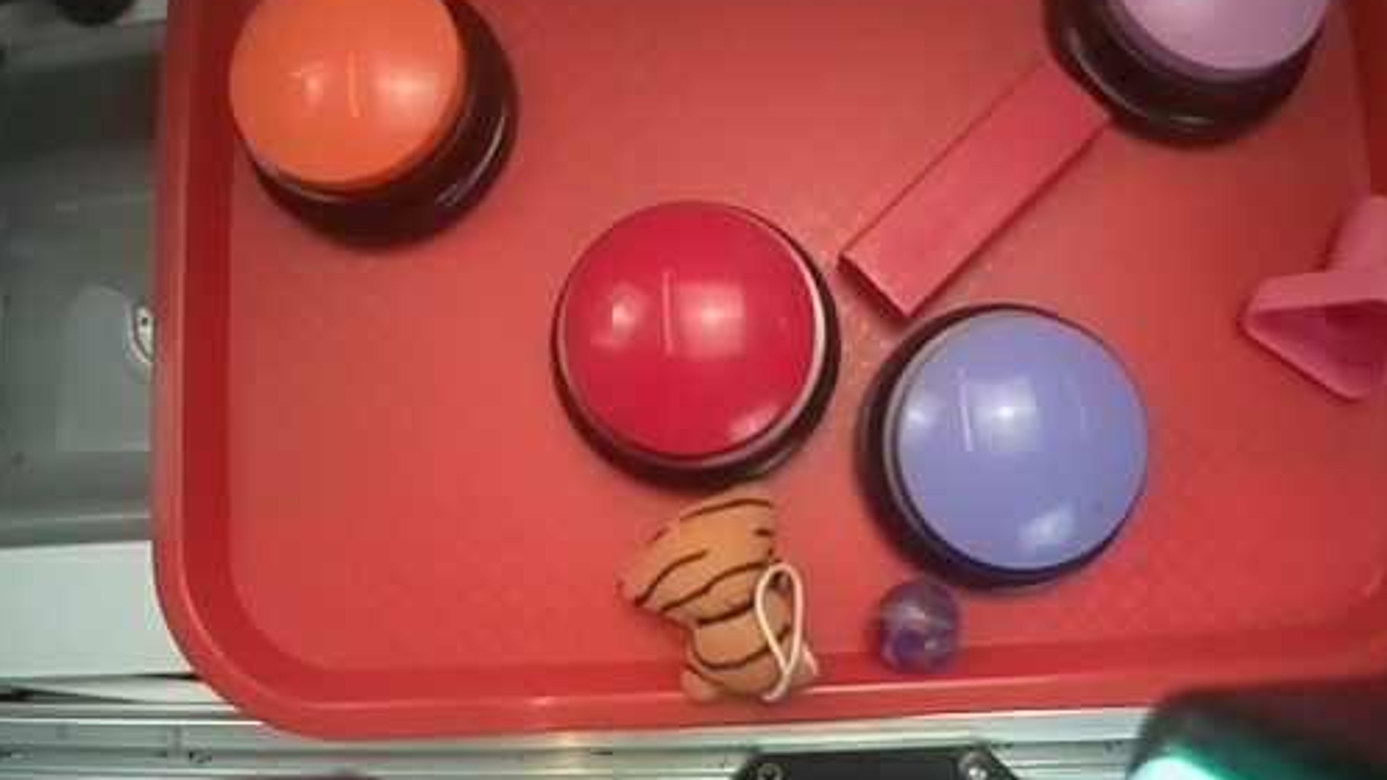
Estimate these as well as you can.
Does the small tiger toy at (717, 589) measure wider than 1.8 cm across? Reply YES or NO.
YES.
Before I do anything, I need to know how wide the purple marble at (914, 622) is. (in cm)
My estimate is 2.5 cm.
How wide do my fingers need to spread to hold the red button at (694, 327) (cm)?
About 8.3 cm, judging by the image.
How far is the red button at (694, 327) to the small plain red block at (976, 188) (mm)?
Approximately 99 mm.
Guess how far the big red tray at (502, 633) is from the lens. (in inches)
It's roughly 11.4 in from the lens.
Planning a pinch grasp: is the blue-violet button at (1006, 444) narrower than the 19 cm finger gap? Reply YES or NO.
YES.
